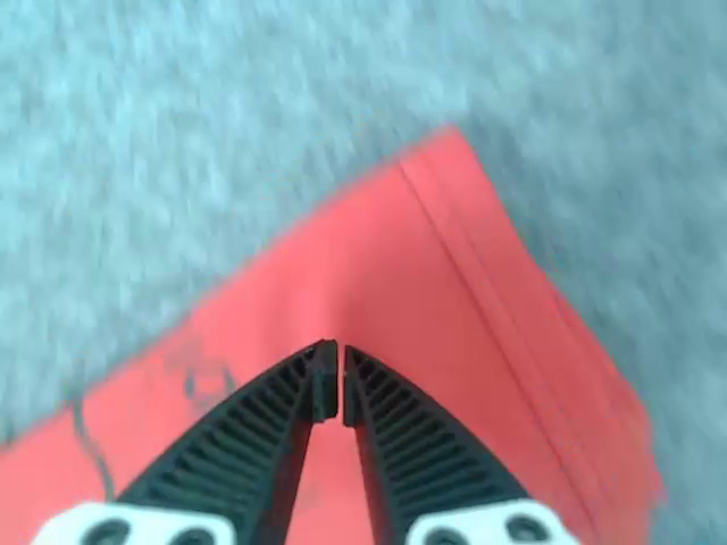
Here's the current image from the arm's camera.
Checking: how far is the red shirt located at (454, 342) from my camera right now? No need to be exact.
approx. 0.14 m
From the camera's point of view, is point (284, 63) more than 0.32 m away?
no
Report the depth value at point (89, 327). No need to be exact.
approx. 0.15 m
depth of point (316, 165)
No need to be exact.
approx. 0.14 m
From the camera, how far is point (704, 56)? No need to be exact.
approx. 0.14 m
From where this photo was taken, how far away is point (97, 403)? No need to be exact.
approx. 0.15 m
